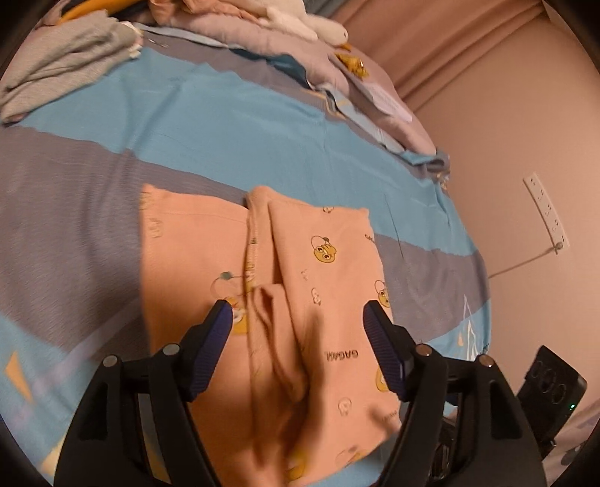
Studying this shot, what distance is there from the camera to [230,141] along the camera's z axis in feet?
0.743

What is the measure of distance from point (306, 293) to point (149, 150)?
7.33 inches

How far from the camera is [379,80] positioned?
82.8cm

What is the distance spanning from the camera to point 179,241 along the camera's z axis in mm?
143

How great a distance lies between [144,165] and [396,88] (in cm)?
162.0

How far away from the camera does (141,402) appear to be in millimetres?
88

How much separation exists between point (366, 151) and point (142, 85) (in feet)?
1.345

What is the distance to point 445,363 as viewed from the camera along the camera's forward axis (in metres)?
0.062

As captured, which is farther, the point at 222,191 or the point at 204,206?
the point at 222,191

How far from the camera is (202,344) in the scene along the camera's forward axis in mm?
77

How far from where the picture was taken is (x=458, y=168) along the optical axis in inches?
43.31

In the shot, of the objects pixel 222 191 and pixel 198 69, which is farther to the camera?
pixel 198 69

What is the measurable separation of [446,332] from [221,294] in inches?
14.59

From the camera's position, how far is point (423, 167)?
2.010ft

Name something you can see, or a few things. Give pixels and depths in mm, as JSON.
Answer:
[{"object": "folded peach garment", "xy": [300, 300], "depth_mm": 157}, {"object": "bed", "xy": [225, 124], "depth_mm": 233}]

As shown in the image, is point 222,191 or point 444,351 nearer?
point 222,191

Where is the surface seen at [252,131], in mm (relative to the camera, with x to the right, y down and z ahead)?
(-59, -141, 255)

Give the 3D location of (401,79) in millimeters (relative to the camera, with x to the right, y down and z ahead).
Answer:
(655, -1085, 1114)
